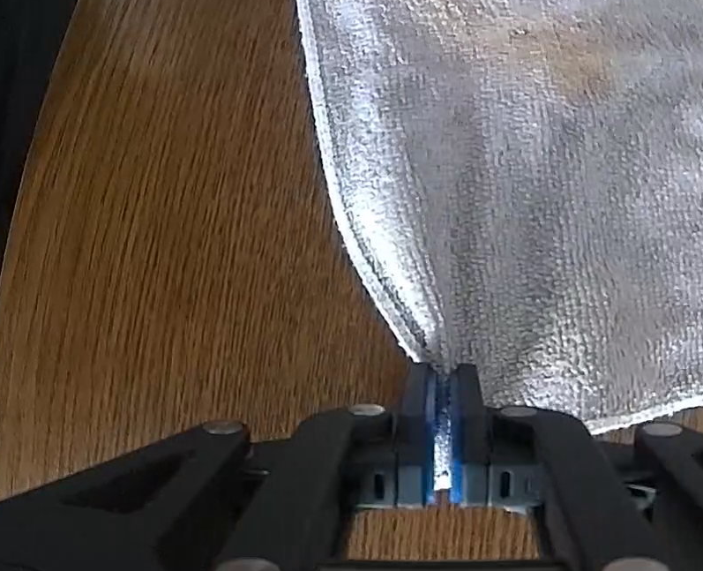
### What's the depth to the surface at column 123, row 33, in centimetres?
21.5 centimetres

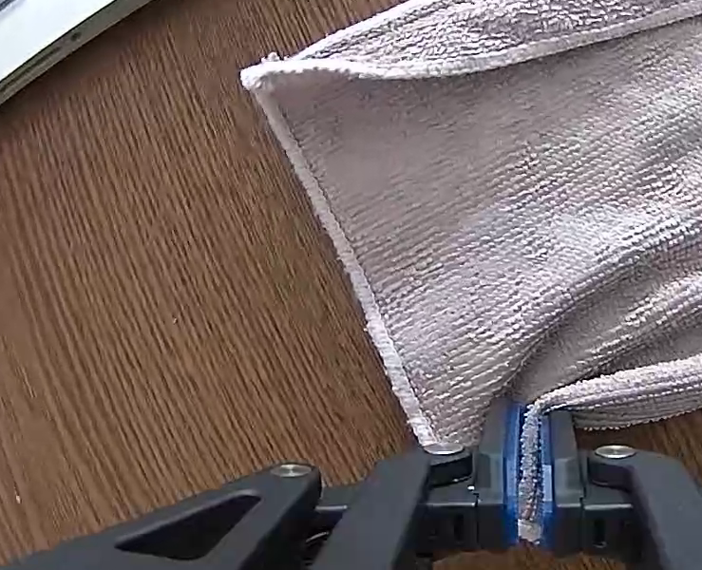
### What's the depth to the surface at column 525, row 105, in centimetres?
14.5 centimetres

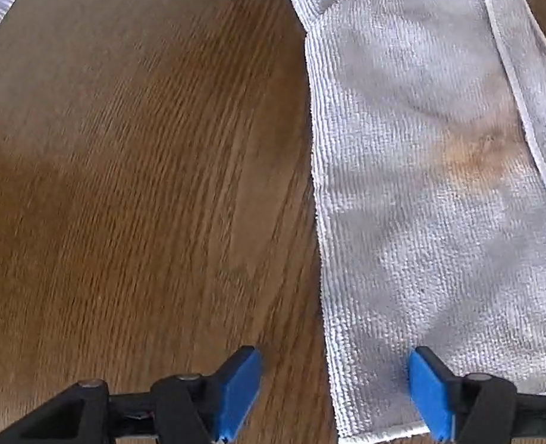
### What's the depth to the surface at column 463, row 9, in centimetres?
20.6 centimetres

